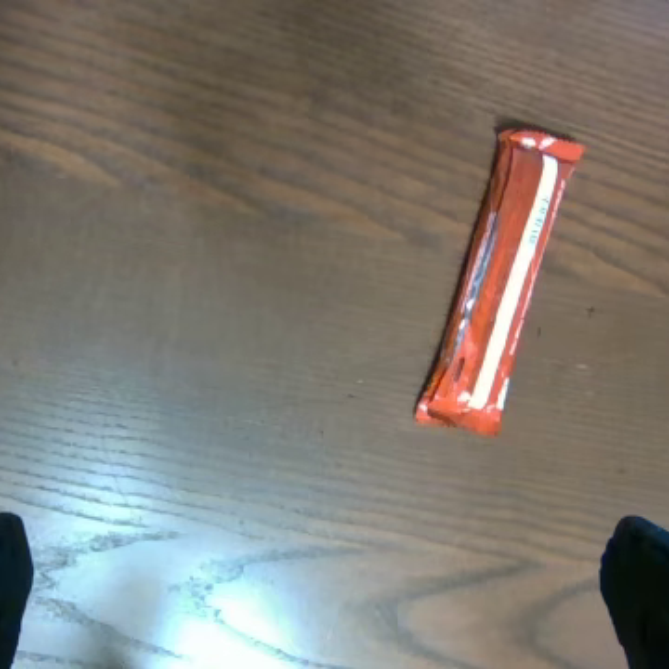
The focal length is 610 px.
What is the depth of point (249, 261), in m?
0.34
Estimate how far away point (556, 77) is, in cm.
36.7
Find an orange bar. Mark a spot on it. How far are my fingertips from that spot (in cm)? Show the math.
Where the fingertips would meet: at (305, 549), depth ≈ 9.5 cm
Orange bar: at (500, 279), depth ≈ 34.4 cm
Ahead = object depth − fingertip depth = 34.4 − 9.5 = 24.9 cm
Right of the fingertips ≈ 10.9 cm
Down from the fingertips ≈ -6.6 cm
Distance = √(ahead² + right² + down²) = √(24.9² + 10.9² + (-6.6)²) = 28.0 cm
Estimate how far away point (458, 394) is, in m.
0.35
